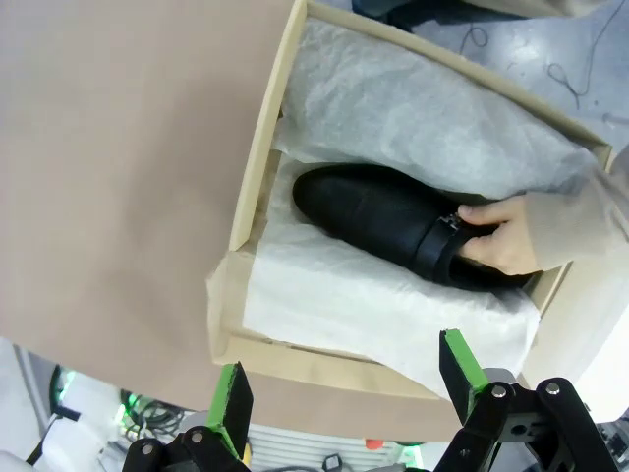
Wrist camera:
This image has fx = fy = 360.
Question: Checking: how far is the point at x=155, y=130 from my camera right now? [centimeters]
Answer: 35.8

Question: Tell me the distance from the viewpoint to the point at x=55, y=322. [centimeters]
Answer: 45.3

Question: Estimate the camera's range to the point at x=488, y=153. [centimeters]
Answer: 28.0

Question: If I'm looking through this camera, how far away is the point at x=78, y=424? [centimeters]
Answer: 50.8

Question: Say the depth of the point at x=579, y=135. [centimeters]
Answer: 27.8

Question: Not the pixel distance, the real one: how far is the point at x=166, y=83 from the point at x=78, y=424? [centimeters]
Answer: 61.9

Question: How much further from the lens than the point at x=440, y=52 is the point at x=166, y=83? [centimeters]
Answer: 9.6

